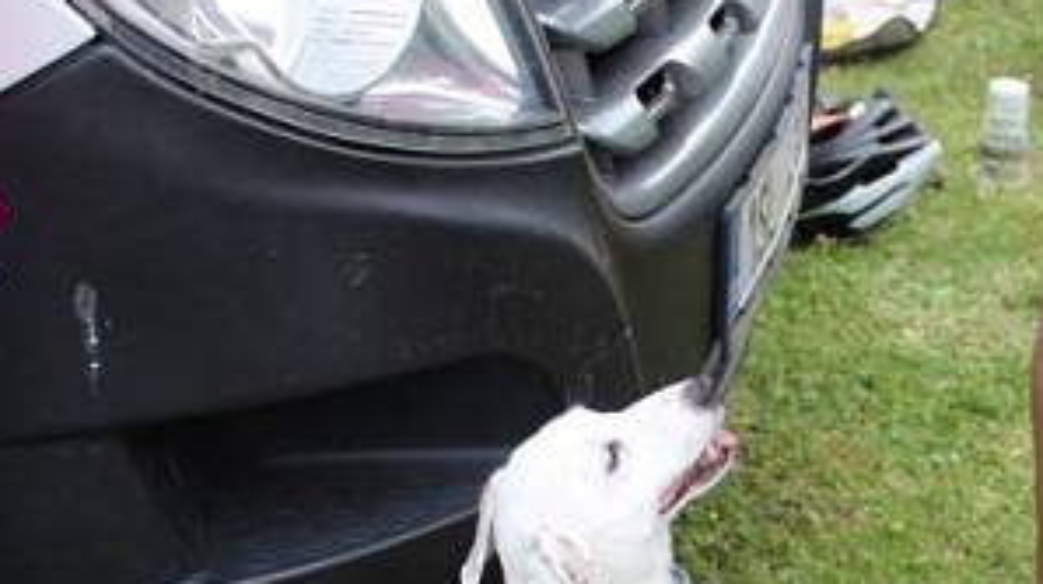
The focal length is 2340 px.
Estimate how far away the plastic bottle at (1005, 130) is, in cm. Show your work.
Opposite edges: (1006, 75), (1004, 185)
Actual span ≈ 22.8 cm
Span in pixels = √((1006 − 1004)² + (185 − 75)²) = 110 px
Distance = focal length × actual span ÷ span in pixels = 2340 × 22.8 ÷ 110 = 485.0 cm
